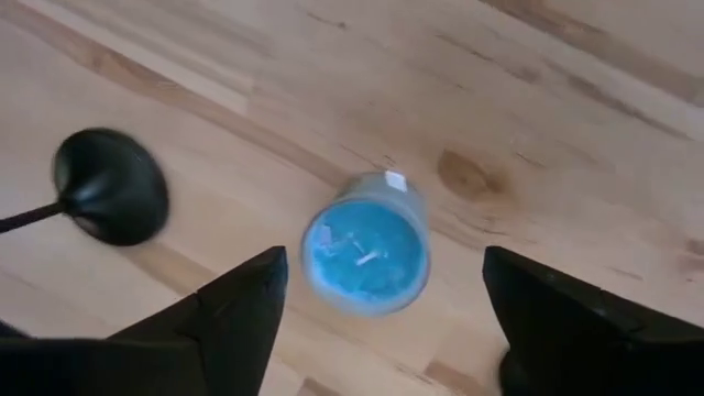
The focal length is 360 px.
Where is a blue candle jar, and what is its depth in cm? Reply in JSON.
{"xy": [365, 253], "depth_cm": 14.6}
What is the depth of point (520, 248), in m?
0.173
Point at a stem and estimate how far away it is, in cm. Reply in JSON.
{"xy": [15, 221], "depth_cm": 16.5}
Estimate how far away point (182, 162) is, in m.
0.196
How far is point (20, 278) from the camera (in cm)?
25.7
